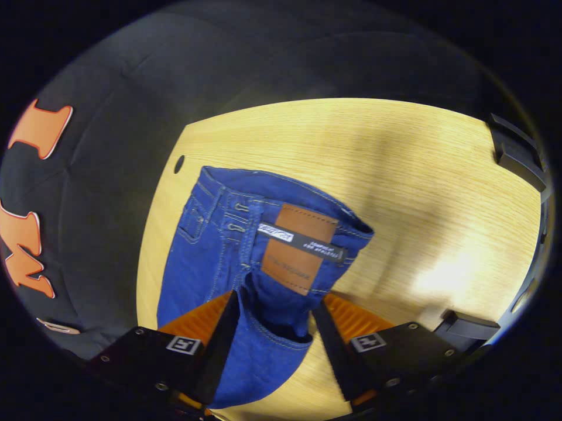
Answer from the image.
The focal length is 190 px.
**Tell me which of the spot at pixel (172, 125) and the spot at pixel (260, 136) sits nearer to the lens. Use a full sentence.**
Between the spot at pixel (172, 125) and the spot at pixel (260, 136), the lens is nearest to the spot at pixel (260, 136).

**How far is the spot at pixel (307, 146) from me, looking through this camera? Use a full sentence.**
The image puts the spot at pixel (307, 146) at a depth of 19.5cm.

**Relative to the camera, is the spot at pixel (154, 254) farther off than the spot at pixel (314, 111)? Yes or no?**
yes

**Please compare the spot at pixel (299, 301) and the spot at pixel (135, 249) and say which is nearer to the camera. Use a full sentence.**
Depth-wise, of the spot at pixel (299, 301) and the spot at pixel (135, 249), the nearer is the spot at pixel (299, 301).

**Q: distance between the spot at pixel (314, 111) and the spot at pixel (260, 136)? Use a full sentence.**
Measured point to point, the spot at pixel (314, 111) and the spot at pixel (260, 136) are 8.8cm apart.

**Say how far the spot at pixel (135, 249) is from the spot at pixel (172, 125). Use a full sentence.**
The straight-line distance between the spot at pixel (135, 249) and the spot at pixel (172, 125) is 49.6cm.

